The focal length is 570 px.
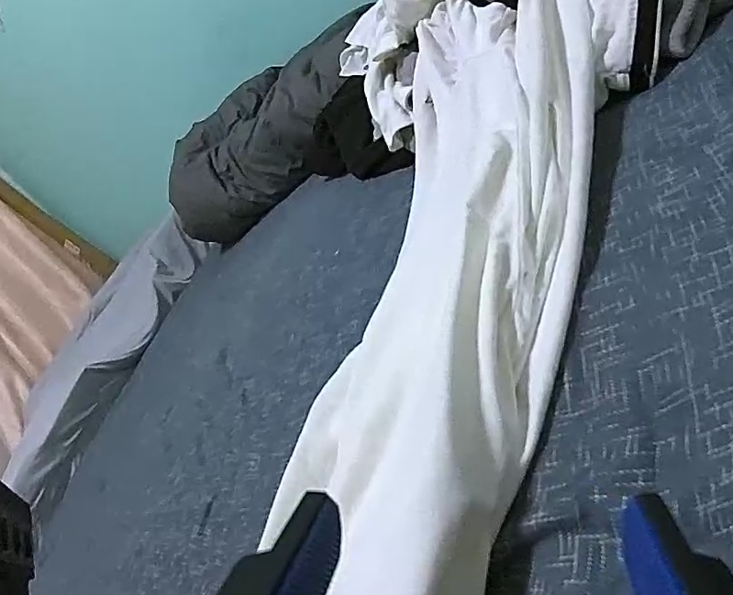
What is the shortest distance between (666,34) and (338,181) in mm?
558

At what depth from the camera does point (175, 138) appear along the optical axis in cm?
157.3

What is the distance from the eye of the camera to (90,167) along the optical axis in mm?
1758

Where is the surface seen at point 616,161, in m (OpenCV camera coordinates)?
(0.137, -0.080, 0.290)

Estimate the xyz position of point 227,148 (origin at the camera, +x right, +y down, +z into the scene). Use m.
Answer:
(-0.288, -0.301, 1.100)

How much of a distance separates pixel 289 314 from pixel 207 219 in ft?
2.162

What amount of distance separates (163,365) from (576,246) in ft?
2.833

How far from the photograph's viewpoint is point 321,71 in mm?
919

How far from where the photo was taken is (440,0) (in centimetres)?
48.5

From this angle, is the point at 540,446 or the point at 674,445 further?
the point at 540,446

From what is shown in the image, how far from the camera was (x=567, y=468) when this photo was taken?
0.614ft

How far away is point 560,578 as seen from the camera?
0.159 m

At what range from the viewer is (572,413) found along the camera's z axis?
20.2 centimetres

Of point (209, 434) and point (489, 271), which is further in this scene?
point (209, 434)

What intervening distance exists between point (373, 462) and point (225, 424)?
0.280 meters

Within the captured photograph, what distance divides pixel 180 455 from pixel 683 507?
517 mm

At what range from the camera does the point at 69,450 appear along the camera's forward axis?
1.042 meters

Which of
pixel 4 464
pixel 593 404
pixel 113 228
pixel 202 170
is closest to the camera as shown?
pixel 593 404

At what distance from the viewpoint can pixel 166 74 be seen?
4.701 ft

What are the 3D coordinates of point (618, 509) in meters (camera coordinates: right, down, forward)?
(0.080, 0.068, 0.159)

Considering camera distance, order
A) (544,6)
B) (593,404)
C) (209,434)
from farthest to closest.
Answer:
1. (209,434)
2. (544,6)
3. (593,404)

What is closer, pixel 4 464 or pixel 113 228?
pixel 4 464

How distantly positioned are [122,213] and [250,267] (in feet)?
3.937
